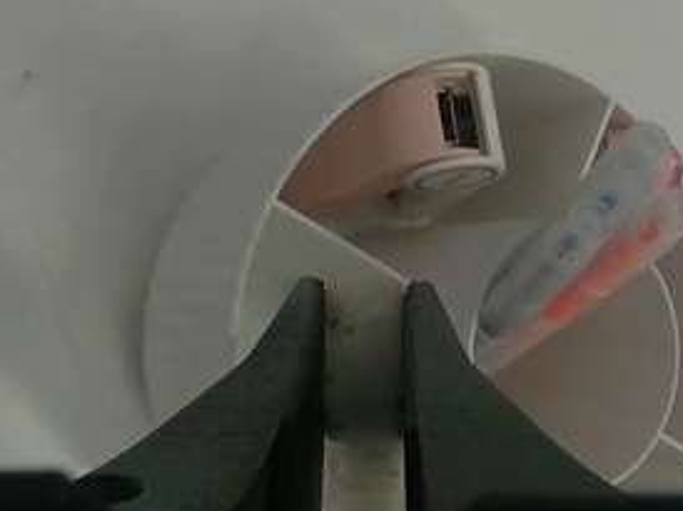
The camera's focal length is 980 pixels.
The distance from the camera to the point at (118, 345) is 11.4 inches.
The photo places the point at (53, 390) at a depth of 11.1 inches.
Comparing the point at (68, 365) and the point at (213, 415), the more distant object is the point at (68, 365).
The point at (26, 83) lies at a distance from the point at (601, 6) of about 8.8 inches.
The distance between the lens and the point at (8, 297) is 10.9 inches.
The camera depth at the point at (601, 6) is 14.9 inches.
The point at (213, 415) and the point at (53, 390) sit about 7.6 inches from each other.
